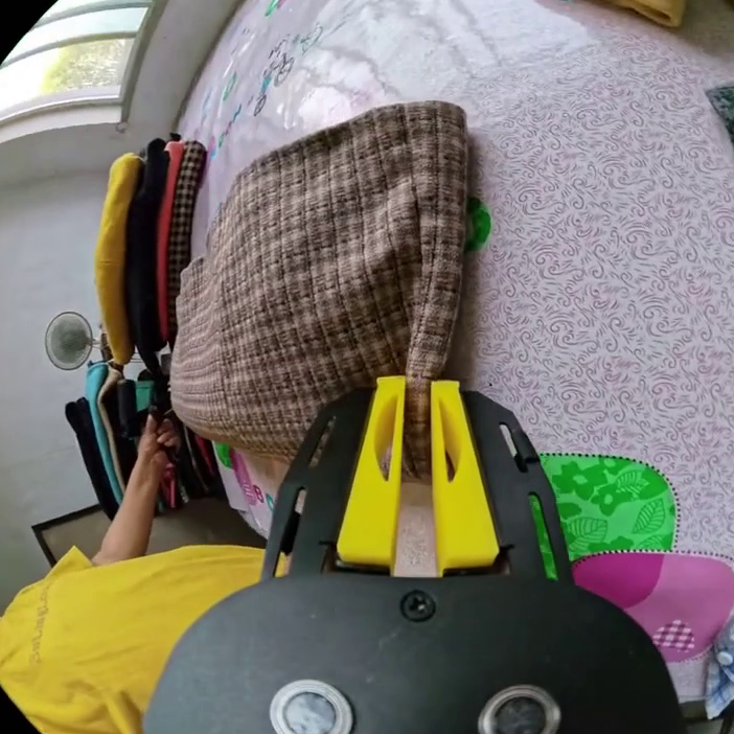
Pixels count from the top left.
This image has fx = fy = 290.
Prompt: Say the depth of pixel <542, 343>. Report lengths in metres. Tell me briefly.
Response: Pixel <542, 343> appears at a camera distance of 0.142 m.

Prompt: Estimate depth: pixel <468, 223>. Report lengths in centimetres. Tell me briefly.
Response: The estimated depth of pixel <468, 223> from the camera is 16.3 cm.

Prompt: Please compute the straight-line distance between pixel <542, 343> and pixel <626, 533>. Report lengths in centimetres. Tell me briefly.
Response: The distance of pixel <542, 343> from pixel <626, 533> is about 12.8 cm.

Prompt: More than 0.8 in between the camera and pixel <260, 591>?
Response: yes

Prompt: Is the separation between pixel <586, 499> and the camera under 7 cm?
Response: no

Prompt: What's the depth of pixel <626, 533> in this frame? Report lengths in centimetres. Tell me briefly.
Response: From where the picture was taken, pixel <626, 533> is about 10.9 cm away.

